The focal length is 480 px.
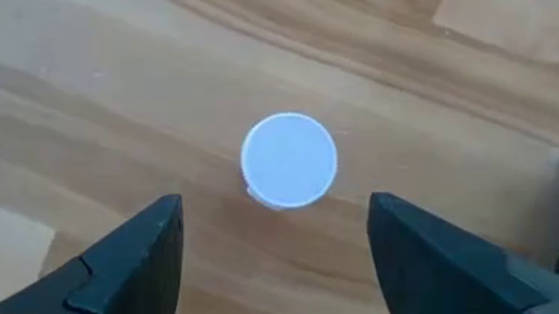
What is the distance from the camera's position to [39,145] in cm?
18.8

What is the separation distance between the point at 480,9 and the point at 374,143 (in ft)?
0.241

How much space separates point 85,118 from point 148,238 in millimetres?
128

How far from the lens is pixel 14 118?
0.187 m

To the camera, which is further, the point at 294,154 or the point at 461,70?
the point at 461,70

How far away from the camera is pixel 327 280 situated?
0.641 feet

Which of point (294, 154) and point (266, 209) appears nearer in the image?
point (294, 154)

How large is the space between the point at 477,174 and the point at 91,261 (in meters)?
0.171

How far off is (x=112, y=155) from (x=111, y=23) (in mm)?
55

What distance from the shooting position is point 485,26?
0.680 feet

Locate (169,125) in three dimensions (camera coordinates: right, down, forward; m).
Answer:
(-0.045, -0.013, 0.193)

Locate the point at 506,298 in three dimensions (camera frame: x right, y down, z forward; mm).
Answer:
(29, 18, 66)

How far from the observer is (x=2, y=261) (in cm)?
18.4

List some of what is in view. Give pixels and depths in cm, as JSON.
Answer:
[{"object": "white-capped bottle", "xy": [289, 161], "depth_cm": 13.0}]

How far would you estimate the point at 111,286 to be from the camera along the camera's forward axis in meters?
0.063

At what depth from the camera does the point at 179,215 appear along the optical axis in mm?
95

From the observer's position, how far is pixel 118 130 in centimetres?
19.1
